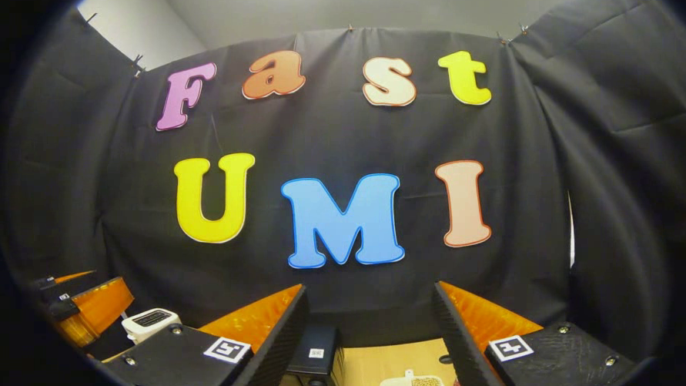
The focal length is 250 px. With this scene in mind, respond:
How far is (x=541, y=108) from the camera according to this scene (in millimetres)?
641

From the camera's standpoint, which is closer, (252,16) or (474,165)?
(474,165)

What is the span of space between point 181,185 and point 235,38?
59.35 inches

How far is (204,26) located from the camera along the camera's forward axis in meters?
1.36

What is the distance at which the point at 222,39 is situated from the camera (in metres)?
1.41

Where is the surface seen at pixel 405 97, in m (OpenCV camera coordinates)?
(0.201, -0.359, 0.741)

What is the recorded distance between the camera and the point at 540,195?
0.62 meters

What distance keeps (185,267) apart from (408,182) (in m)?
0.81

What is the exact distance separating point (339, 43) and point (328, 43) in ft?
0.15

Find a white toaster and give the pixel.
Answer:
(149, 323)

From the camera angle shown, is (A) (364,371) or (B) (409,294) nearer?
(A) (364,371)

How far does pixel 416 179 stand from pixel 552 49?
2.737ft

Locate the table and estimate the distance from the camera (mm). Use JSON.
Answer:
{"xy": [405, 352], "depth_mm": 581}

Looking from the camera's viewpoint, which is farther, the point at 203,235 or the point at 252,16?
the point at 252,16

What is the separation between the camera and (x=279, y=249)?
2.275 feet

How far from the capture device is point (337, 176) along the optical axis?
712 mm

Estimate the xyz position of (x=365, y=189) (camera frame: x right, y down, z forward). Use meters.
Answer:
(0.064, -0.012, 0.705)

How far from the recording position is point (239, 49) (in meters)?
0.80

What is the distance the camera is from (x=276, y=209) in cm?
70.7
